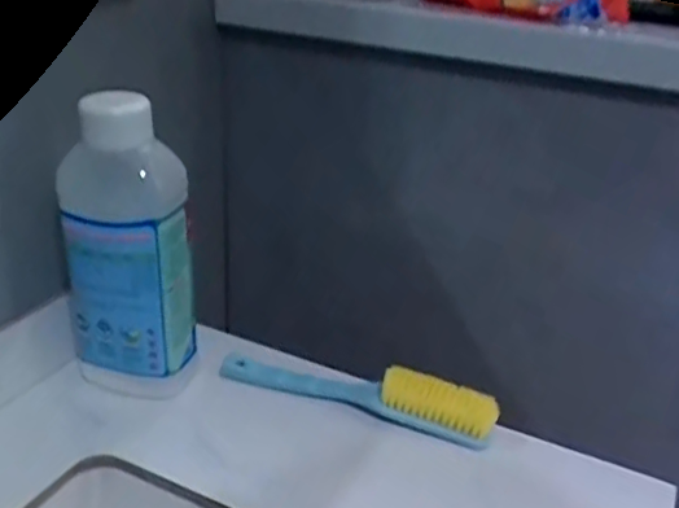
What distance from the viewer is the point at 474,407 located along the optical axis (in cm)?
55.4

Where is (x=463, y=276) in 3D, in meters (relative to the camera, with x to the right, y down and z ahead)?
(0.130, 0.024, 0.761)

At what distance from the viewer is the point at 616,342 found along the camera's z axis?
28.53 inches

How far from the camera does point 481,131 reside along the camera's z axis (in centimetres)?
68.3

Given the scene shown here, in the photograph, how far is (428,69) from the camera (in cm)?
67.3

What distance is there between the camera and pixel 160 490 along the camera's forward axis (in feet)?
1.715

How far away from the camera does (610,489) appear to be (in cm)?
52.6

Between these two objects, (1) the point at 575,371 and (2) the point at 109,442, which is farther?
(1) the point at 575,371

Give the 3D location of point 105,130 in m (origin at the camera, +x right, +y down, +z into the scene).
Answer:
(-0.160, -0.085, 0.495)

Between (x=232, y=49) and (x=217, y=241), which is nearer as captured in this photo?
(x=232, y=49)

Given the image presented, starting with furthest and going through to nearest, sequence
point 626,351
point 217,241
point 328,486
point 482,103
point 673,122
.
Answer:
point 217,241
point 626,351
point 482,103
point 673,122
point 328,486

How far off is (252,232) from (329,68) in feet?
0.692

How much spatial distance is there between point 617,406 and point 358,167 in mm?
384

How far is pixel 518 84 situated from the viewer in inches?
24.43

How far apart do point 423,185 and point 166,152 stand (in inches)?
11.77

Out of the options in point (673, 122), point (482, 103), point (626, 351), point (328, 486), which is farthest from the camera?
point (626, 351)

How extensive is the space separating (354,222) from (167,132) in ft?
0.721

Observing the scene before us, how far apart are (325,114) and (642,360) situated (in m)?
0.412

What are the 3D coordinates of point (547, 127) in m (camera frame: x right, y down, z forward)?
(0.186, -0.113, 0.647)

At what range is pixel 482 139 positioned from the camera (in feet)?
2.260

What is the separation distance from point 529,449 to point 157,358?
0.296m

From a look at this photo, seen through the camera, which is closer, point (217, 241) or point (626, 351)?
point (626, 351)

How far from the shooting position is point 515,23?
1.985 feet
